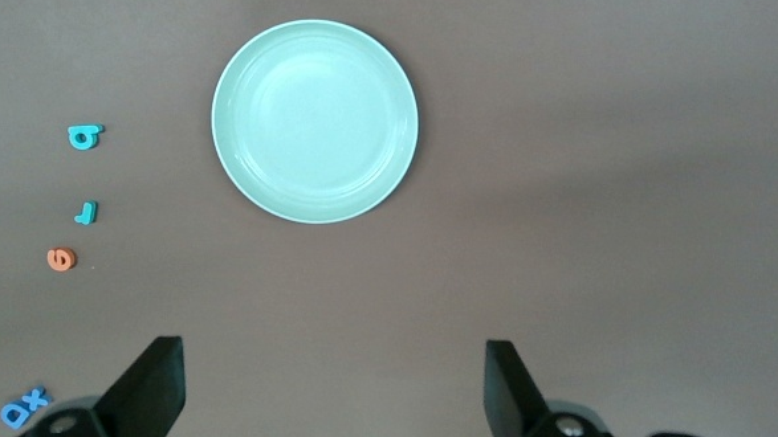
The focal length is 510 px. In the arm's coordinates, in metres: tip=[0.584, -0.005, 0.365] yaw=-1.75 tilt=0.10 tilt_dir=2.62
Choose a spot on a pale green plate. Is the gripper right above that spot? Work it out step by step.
Pale green plate: at (314, 122)
Where the gripper would land: (370, 150)
Gap right in the picture: about -0.055 m
Gap up in the picture: about 0.029 m
Picture right, in the arm's axes = (cos(yaw), sin(yaw)) = (cos(-1.75), sin(-1.75)) = (-0.178, -0.984)
Picture up, in the arm's axes = (-sin(yaw), cos(yaw)) = (0.984, -0.178)
Move = gap right * picture right + gap up * picture up = -0.055 * (-0.178, -0.984) + 0.029 * (0.984, -0.178) = (0.038, 0.049) m
Target = tip + move = (0.584, -0.005) + (0.038, 0.049) = (0.622, 0.044) m
Distance to move = sqrt(0.038^2 + 0.049^2) = 0.062 m
Lined up (within 0.02 m)? 0.062 >= 0.02, so no
